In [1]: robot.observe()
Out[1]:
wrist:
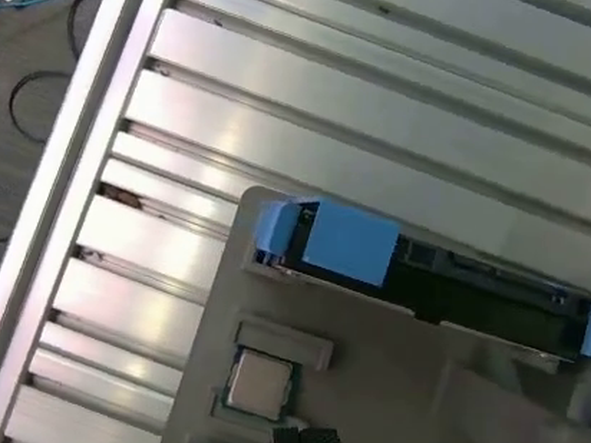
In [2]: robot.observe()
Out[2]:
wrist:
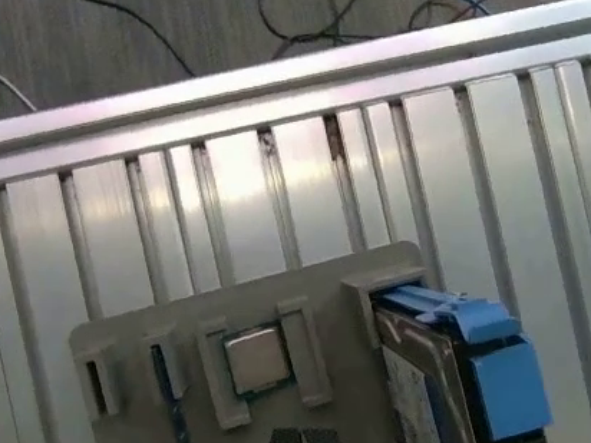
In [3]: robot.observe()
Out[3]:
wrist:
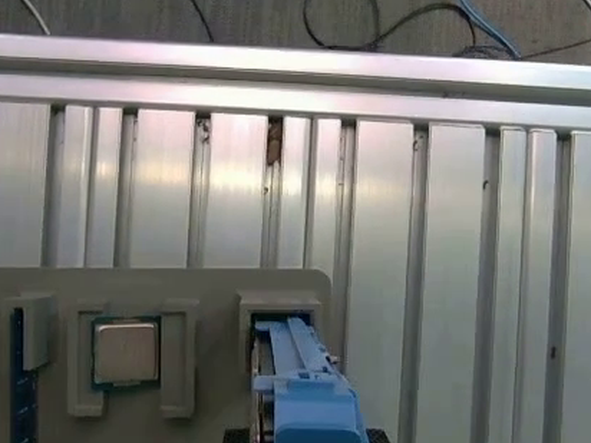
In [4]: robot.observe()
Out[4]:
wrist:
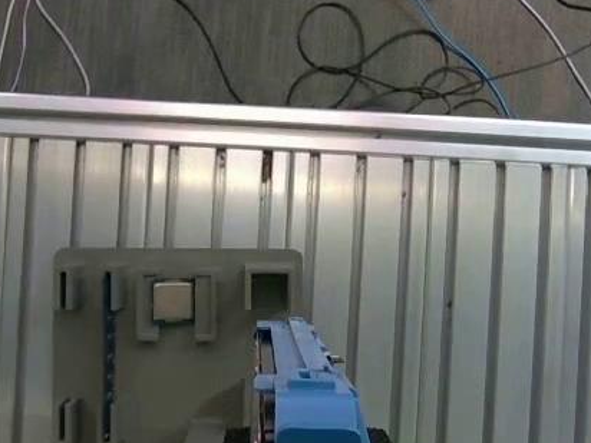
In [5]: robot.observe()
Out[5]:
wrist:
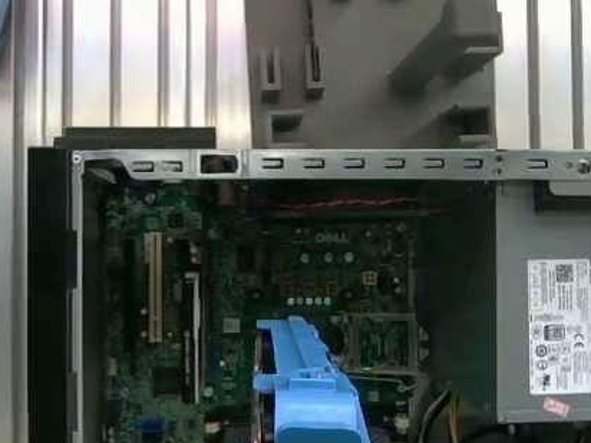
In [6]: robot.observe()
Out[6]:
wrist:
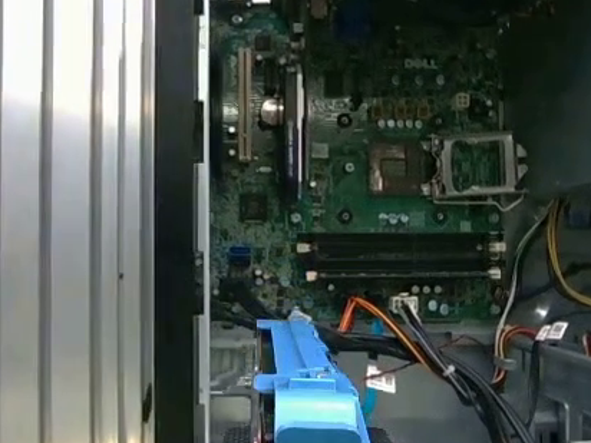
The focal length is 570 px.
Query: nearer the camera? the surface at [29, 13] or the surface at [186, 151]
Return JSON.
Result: {"value": "surface at [186, 151]"}
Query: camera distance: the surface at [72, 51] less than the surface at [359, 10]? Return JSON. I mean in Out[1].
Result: {"value": false}
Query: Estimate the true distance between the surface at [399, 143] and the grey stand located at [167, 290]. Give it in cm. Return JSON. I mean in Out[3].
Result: {"value_cm": 14.8}
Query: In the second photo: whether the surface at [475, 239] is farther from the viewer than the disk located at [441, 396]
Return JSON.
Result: {"value": true}
